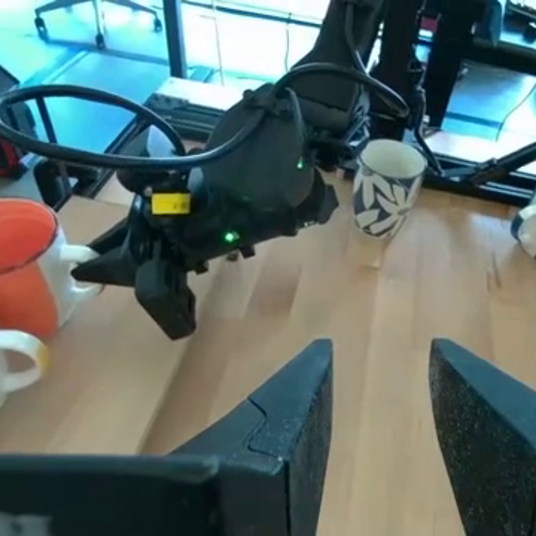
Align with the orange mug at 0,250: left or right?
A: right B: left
B

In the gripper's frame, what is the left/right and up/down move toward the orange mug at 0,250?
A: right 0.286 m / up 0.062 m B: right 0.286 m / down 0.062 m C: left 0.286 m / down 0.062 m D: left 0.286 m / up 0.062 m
C

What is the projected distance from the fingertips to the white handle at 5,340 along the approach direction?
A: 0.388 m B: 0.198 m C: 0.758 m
B

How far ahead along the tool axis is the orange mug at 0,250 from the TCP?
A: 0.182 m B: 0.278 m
B

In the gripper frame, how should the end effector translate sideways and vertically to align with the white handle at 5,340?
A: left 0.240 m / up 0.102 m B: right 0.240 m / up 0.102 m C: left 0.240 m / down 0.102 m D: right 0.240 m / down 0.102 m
C

